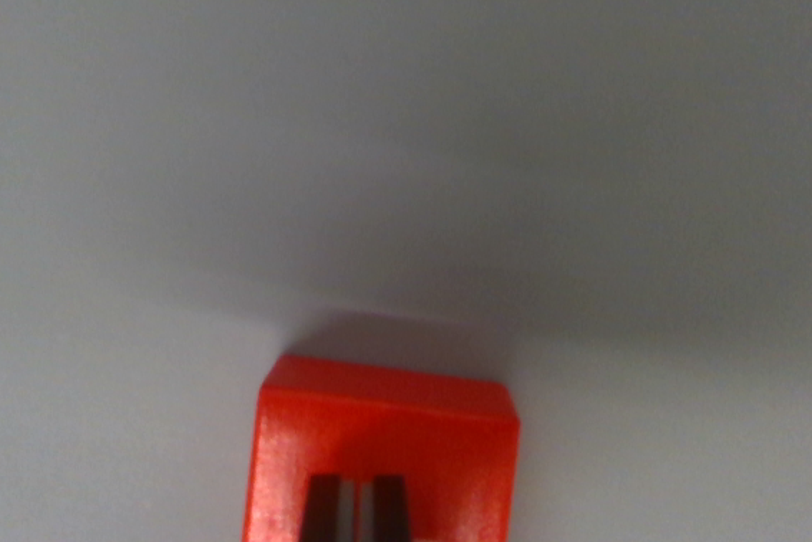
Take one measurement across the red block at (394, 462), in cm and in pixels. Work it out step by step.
Actual size ~ 4.3 cm
Edge pixels: (254, 447), (513, 476)
Size in the image = sqrt((513 - 254)**2 + (476 - 447)**2) = 261 px
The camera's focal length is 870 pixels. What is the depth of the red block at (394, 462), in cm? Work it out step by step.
Depth = focal length * actual size / size in the image = 870 * 4.3 / 261 = 14.3 cm
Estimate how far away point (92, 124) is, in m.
0.17
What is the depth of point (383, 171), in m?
0.16
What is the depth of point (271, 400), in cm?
14.7
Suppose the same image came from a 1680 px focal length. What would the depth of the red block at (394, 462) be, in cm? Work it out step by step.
Depth = focal length * actual size / size in the image = 1680 * 4.3 / 261 = 27.7 cm
